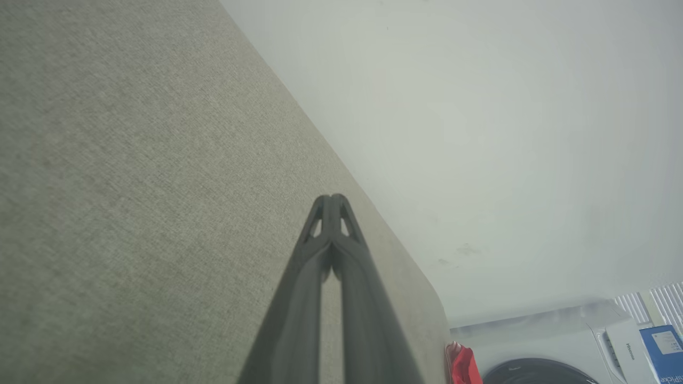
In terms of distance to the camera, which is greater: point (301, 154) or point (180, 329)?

Point (301, 154), by depth.

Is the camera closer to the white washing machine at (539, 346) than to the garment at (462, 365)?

No

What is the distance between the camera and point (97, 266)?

The camera is 12.5 cm from point (97, 266).

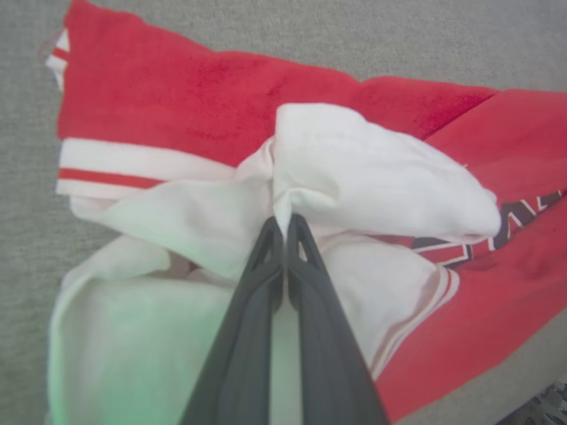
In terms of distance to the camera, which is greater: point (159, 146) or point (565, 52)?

Point (565, 52), by depth.

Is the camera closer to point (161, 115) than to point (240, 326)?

No

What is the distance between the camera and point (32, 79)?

The camera is 11.8 cm from point (32, 79).

